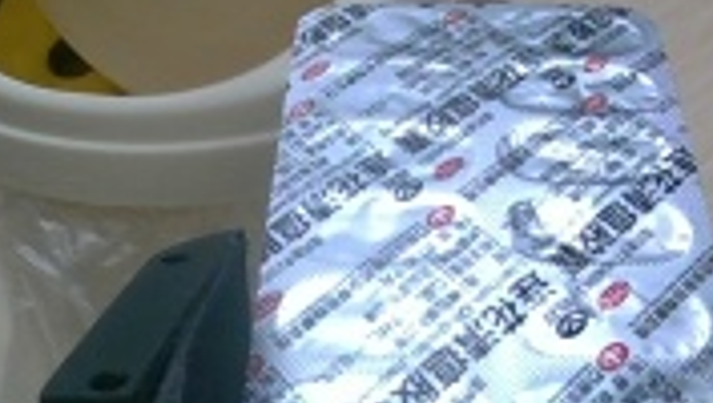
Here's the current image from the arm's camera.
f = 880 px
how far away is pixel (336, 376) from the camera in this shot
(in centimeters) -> 9.4 cm
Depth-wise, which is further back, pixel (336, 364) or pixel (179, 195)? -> Pixel (179, 195)
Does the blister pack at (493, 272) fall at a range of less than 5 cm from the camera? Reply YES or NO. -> NO
